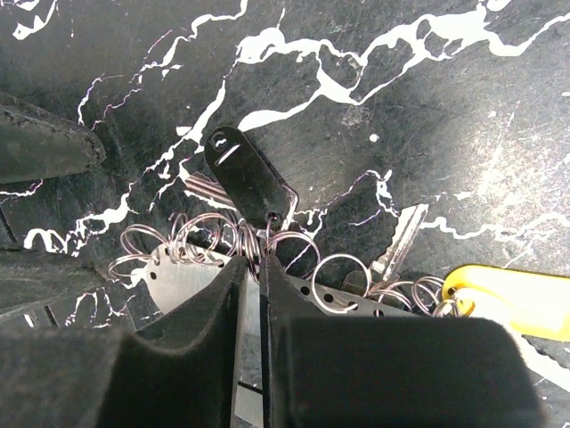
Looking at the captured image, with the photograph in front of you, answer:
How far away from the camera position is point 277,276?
11.6cm

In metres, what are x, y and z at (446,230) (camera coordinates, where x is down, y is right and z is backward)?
(0.006, 0.059, -0.142)

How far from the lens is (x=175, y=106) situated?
17.0 centimetres

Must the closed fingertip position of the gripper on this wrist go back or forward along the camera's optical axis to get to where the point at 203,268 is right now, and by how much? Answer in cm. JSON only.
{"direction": "forward", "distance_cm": 3.1}

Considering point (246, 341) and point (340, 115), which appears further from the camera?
point (246, 341)

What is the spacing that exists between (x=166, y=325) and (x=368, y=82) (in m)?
0.110

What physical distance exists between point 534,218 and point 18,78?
24.7 cm

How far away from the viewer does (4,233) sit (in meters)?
0.227

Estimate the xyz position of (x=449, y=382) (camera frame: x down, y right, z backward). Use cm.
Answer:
(1.3, 1.3, -3.1)

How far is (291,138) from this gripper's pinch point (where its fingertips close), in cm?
5.2

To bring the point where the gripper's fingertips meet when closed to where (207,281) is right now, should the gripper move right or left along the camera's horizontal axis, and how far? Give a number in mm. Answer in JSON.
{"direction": "left", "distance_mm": 23}

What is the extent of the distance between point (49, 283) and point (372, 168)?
0.365 ft

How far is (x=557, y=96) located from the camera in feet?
0.407

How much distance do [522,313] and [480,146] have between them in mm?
60

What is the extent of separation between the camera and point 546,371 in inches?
5.40

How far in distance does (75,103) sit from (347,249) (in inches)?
5.95

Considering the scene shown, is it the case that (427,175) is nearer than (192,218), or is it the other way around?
(427,175)

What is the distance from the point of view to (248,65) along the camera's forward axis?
0.512 ft

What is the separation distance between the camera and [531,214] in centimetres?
13.2

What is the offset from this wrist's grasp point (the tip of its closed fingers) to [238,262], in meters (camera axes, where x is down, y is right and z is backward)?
(-0.002, -0.003, 0.015)

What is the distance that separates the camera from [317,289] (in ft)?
0.532

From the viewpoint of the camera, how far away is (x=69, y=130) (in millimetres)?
105

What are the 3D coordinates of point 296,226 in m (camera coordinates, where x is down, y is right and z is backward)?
(0.005, 0.004, -0.161)

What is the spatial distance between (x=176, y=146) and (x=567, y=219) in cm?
15.2

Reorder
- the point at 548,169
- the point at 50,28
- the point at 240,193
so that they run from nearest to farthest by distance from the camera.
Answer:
the point at 548,169 < the point at 240,193 < the point at 50,28

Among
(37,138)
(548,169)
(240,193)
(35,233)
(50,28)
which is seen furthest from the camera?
(35,233)

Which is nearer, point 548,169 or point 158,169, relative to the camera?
point 548,169
